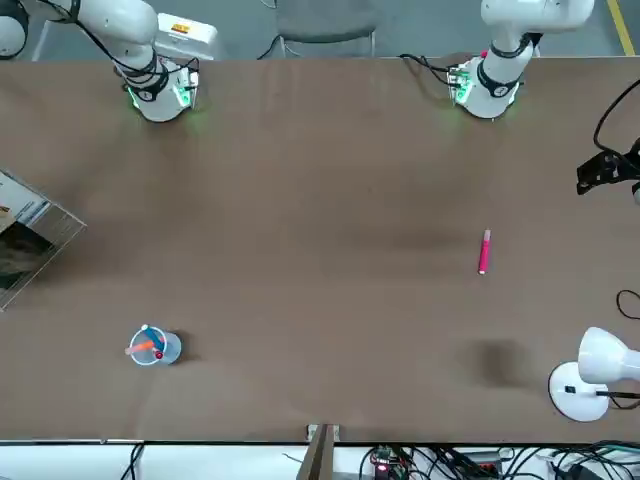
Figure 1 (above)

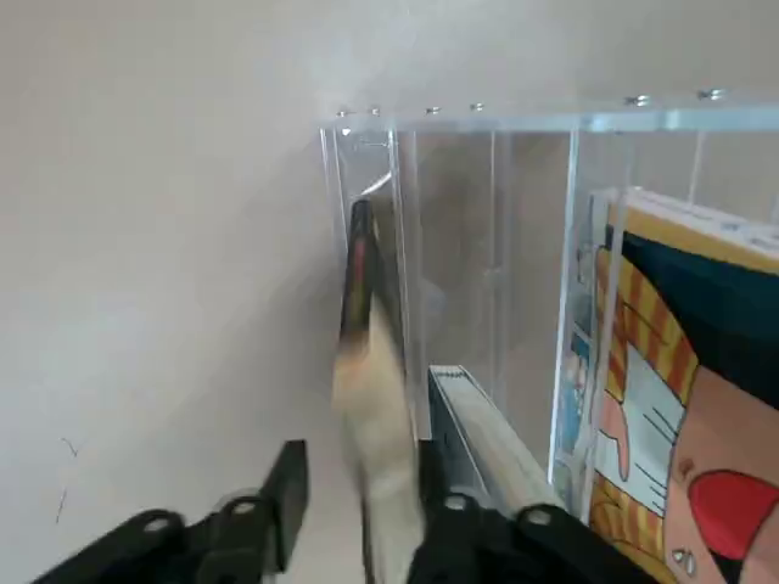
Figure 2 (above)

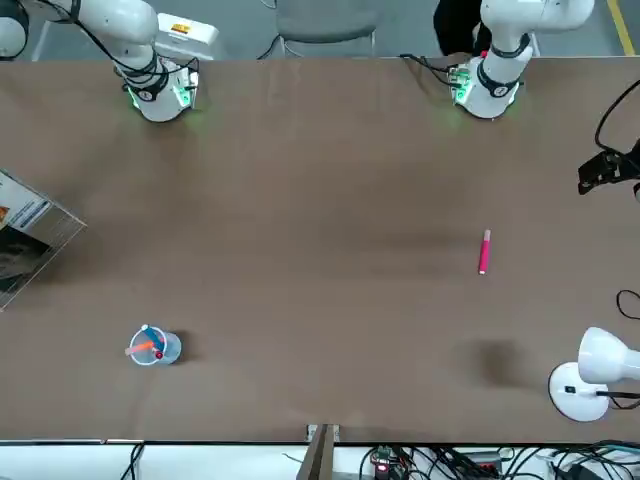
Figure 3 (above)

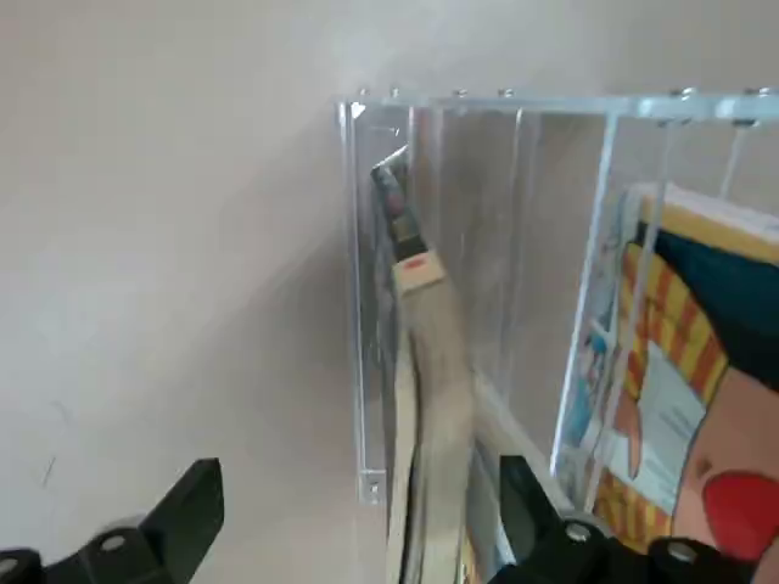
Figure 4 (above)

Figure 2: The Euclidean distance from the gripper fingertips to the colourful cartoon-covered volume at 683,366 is 9.7 centimeters.
